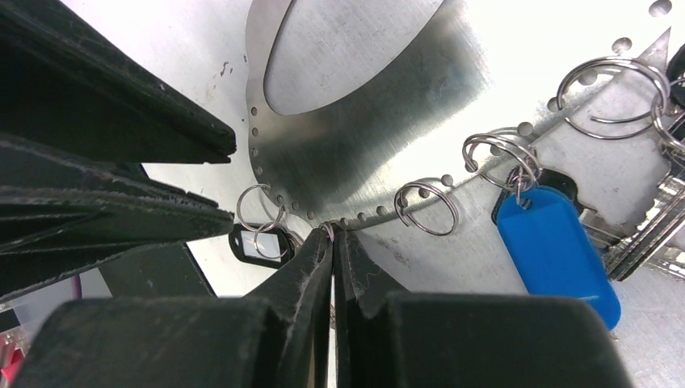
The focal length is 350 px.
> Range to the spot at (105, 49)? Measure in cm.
Maybe 9.3 cm.
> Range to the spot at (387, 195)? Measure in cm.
Maybe 13.6 cm.
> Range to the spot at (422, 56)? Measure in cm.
Maybe 11.9 cm.
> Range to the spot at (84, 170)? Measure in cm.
Maybe 7.8 cm.
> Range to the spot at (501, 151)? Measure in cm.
Maybe 11.0 cm.
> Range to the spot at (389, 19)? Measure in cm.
Maybe 12.3 cm.
